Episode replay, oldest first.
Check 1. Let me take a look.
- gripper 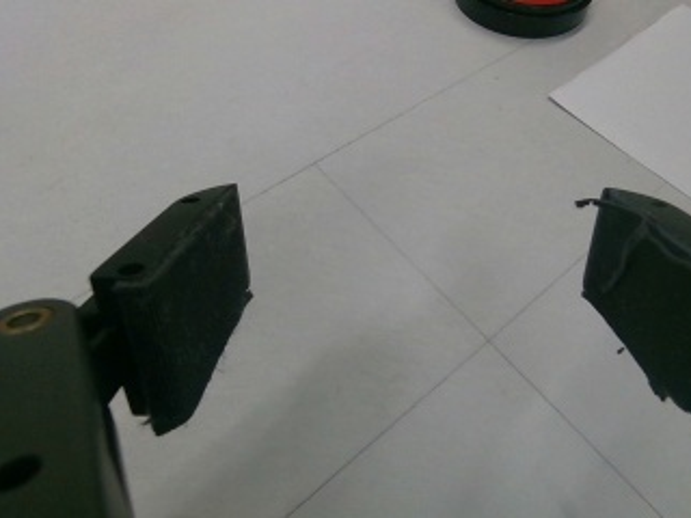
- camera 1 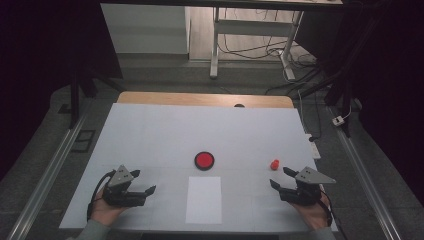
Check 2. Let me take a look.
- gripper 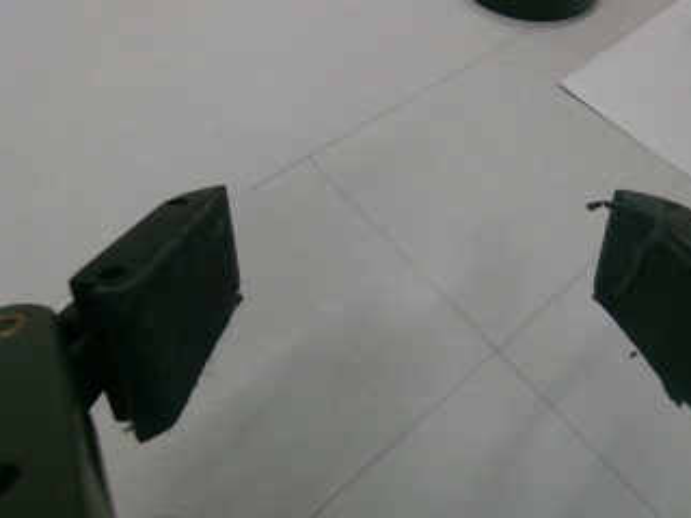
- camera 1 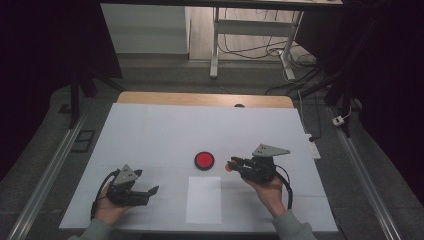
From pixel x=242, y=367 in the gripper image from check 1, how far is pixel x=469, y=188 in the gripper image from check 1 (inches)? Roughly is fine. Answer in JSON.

{"value_in": 4}

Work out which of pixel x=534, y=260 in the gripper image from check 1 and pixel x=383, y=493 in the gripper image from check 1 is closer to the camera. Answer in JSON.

{"value": "pixel x=383, y=493 in the gripper image from check 1"}

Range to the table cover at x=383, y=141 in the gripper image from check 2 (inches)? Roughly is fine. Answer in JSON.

{"value_in": 7}

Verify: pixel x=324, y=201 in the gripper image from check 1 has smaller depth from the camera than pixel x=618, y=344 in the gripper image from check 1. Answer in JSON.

{"value": false}

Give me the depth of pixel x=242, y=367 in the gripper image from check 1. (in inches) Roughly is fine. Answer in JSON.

{"value_in": 5}

